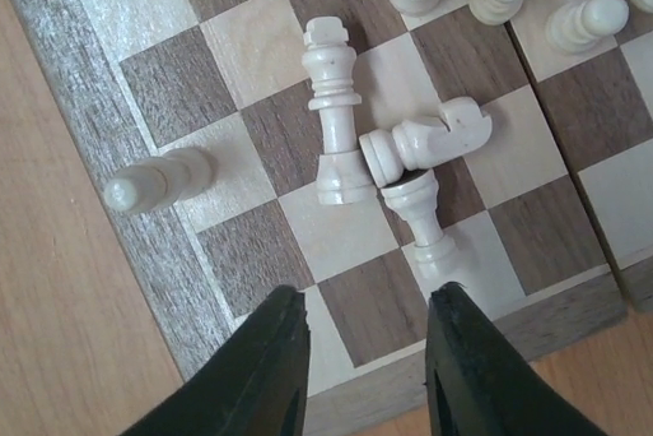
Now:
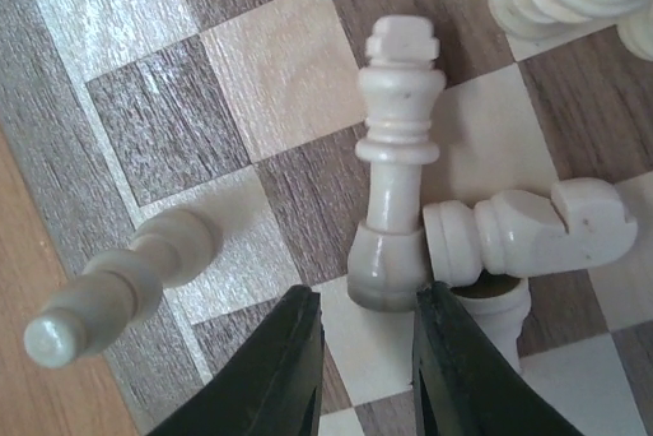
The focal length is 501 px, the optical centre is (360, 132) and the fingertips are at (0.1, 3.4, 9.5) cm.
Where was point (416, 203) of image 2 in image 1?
[353, 131]
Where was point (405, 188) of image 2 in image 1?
[343, 122]
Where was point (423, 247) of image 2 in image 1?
[362, 161]
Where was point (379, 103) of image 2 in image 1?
[316, 71]
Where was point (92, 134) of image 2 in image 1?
[123, 98]
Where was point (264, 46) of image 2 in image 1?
[243, 30]
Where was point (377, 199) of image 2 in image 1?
[327, 133]
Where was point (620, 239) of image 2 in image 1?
[482, 129]
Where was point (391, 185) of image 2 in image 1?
[334, 122]
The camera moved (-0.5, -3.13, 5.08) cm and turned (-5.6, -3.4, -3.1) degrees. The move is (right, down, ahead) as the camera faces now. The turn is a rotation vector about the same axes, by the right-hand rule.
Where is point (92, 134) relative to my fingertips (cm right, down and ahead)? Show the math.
Same point in image 1: (123, 98)
Lens distortion: small
With the camera's turn undone = (123, 98) rotated by (5.6, 3.4, 3.1) degrees = (159, 38)
Shift in y = 38 - 134 = -96 px
Pixels from centre = 38 - 132 = -94 px
Depth = (focal length * move down - pixels from centre * move ahead) / shift = (501 * (-3.13) - (-94) * 5.08) / (-96) = (-1568.13 - (-477.52)) / (-96) = -1090.61 / (-96) = 11.4 cm
Right of the camera = (x - centre x) * depth / focal length = (92 - 360) * 11.4 / 501 = -6.1 cm
Down from the camera = (y - centre y) * depth / focal length = (134 - 132) * 11.4 / 501 = 0.0 cm
From the fingertips = (right, down, depth) - fingertips = (-6.1, 0.0, 11.4) - (0.1, 3.4, 9.5) = (-6.2, -3.4, 1.9) cm
Between the fingers? no
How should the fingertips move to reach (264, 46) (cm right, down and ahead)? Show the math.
Same point in image 1: (243, 30)
Lens distortion: small
With the camera's turn undone = (243, 30) rotated by (5.6, 3.4, 3.1) degrees = (278, -26)
Shift in y = -26 - 46 = -72 px
Pixels from centre = -26 - 132 = -158 px
Depth = (focal length * move down - pixels from centre * move ahead) / shift = (501 * (-3.13) - (-158) * 5.08) / (-72) = (-1568.13 - (-802.64)) / (-72) = -765.49 / (-72) = 10.6 cm
Right of the camera = (x - centre x) * depth / focal length = (264 - 360) * 10.6 / 501 = -2.0 cm
Down from the camera = (y - centre y) * depth / focal length = (46 - 132) * 10.6 / 501 = -1.8 cm
From the fingertips = (right, down, depth) - fingertips = (-2.0, -1.8, 10.6) - (0.1, 3.4, 9.5) = (-2.1, -5.2, 1.1) cm
Between the fingers? no
